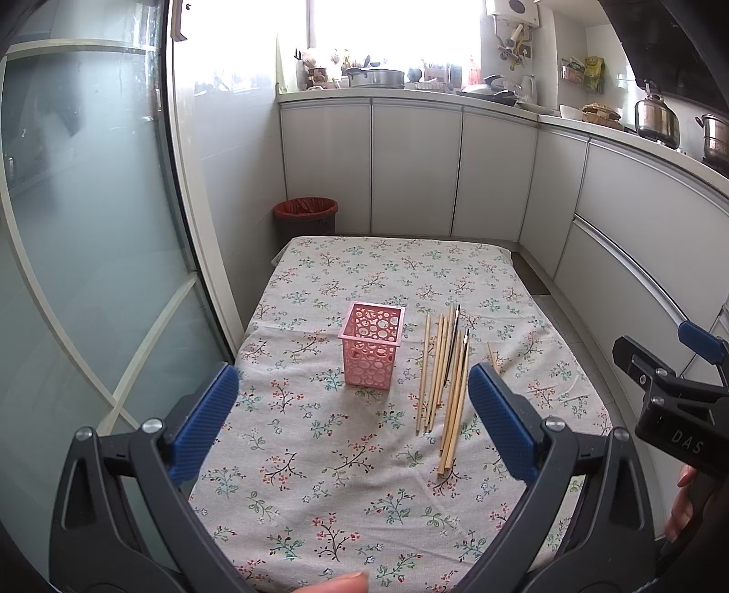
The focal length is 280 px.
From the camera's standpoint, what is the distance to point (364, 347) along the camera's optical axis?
345mm

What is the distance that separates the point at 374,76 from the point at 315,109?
29.4cm

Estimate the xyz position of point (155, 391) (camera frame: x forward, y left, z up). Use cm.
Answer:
(29.1, 26.4, -14.0)

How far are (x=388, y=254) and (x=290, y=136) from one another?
2.591 feet

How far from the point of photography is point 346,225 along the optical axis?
132.7 cm

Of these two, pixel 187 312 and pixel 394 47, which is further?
pixel 394 47

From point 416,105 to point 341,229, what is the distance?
684 millimetres

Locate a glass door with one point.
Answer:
(82,228)

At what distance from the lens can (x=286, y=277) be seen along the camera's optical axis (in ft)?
2.039

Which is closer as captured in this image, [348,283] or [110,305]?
[110,305]

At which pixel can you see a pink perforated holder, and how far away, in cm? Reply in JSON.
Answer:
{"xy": [372, 347], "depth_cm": 34.2}

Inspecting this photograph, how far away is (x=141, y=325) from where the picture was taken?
282mm

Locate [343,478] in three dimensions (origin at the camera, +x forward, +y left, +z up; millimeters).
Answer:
(271, 10, -221)

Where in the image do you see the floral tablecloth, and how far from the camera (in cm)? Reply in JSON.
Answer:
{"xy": [319, 456], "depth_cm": 29.9}

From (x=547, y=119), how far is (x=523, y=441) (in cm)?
137.6

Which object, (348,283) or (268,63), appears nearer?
(348,283)

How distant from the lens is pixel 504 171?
1.102 metres

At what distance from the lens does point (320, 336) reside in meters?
0.476

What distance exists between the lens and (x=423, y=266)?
0.657 m

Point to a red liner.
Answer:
(305, 215)

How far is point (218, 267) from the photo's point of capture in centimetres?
46.9
